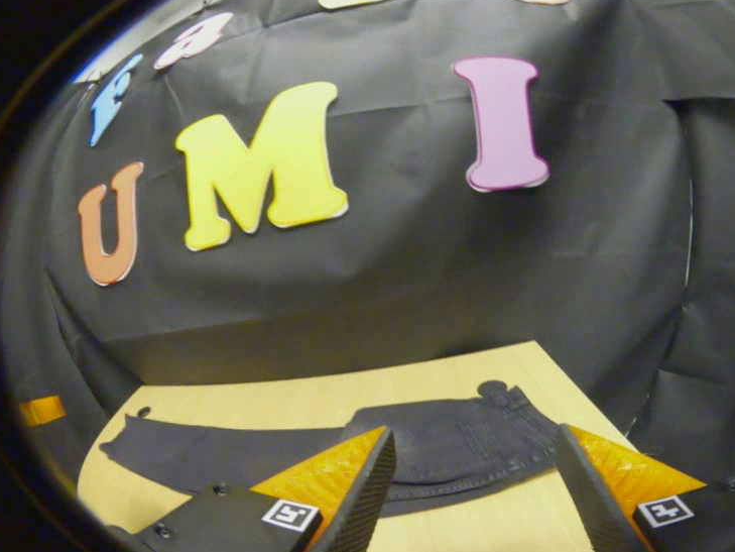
Give me the range from the camera to point <245, 130>.
[A] 23.0 inches [B] 226.0 inches [C] 105.6 inches [D] 49.3 inches
Answer:
[A] 23.0 inches
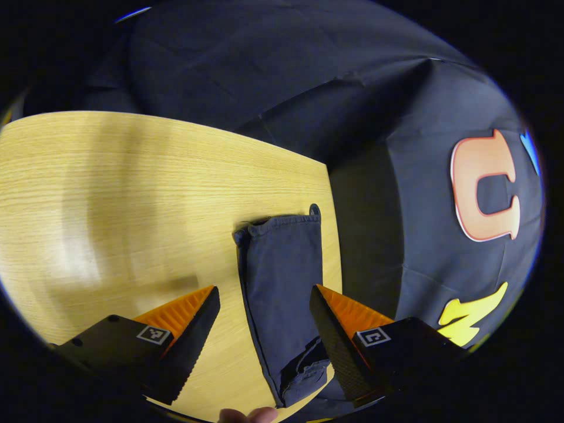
Give me the range from the camera to point <402, 166>.
[A] 2.4 inches [B] 7.7 inches [C] 4.3 inches [D] 13.8 inches
Answer:
[D] 13.8 inches
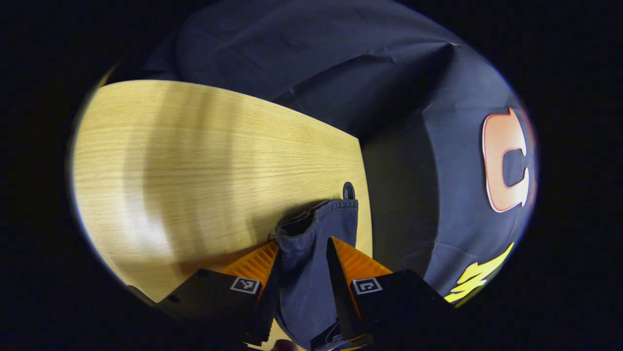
Give me the range from the camera to point <424, 109>.
[A] 18.6 inches [B] 9.7 inches
Answer:
[B] 9.7 inches
